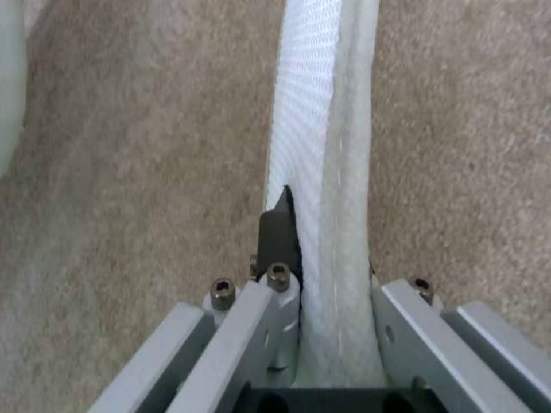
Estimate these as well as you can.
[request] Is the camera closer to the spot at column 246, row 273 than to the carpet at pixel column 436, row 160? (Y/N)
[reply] N
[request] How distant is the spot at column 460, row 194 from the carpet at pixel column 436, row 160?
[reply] ~0.019m
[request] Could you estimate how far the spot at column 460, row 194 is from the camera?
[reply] ~0.154m
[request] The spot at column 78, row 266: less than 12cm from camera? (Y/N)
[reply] N
